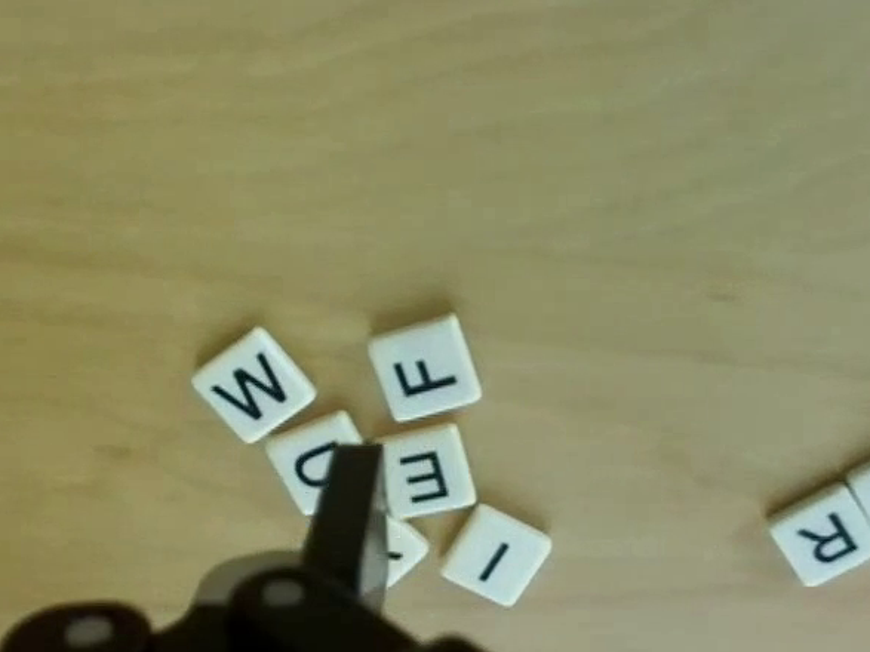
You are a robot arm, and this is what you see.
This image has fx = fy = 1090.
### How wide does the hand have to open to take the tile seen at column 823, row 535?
0.7 in.

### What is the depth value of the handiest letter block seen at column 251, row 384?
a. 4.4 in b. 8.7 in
b. 8.7 in

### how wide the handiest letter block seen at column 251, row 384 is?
0.8 in.

